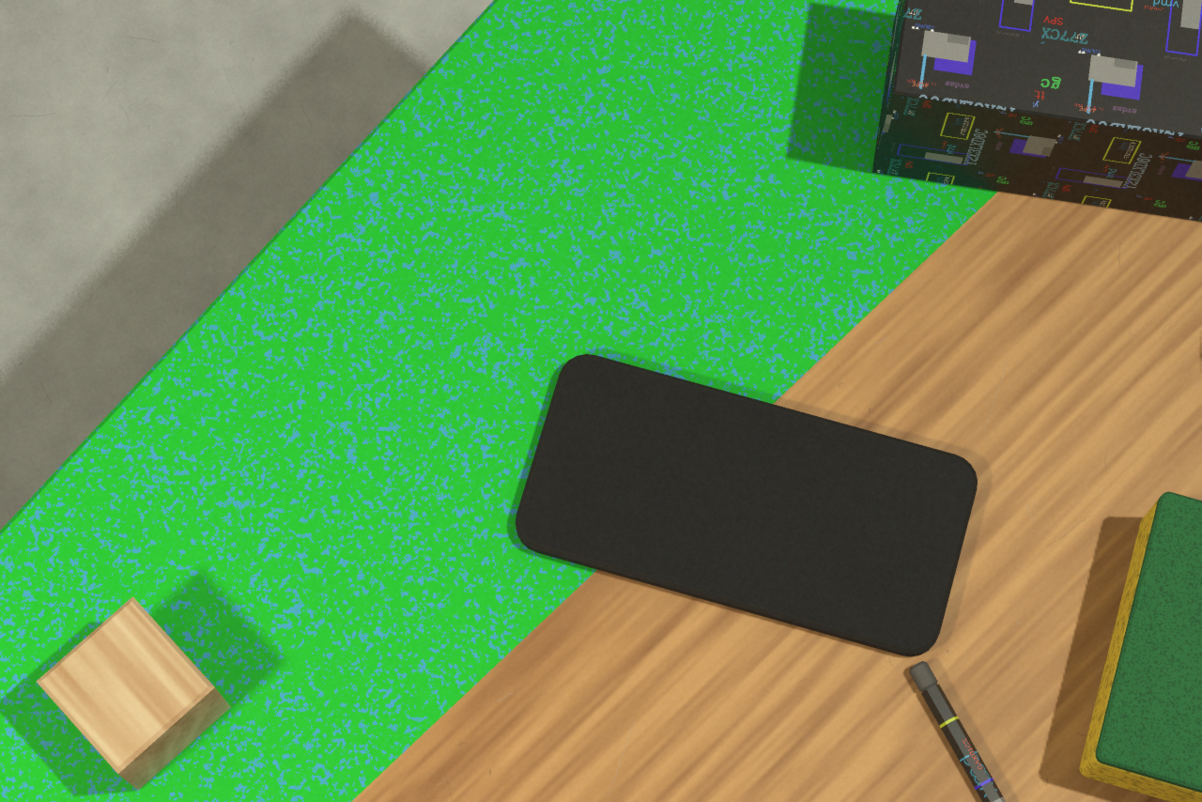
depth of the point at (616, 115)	39.1 in
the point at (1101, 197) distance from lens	38.3 in
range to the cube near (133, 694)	35.1 in
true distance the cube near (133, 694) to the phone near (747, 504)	8.7 in
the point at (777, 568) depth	36.8 in
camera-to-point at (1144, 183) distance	37.5 in
